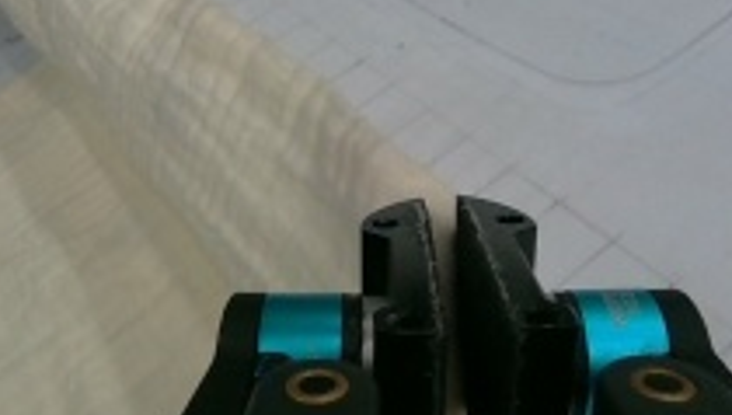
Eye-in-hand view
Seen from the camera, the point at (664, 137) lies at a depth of 0.21 metres.
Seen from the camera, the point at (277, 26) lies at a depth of 0.30 metres.
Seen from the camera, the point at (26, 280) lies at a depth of 0.25 metres.
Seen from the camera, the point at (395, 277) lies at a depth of 0.09 metres.
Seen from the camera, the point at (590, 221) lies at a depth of 0.20 metres.
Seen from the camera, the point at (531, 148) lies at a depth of 0.22 metres.
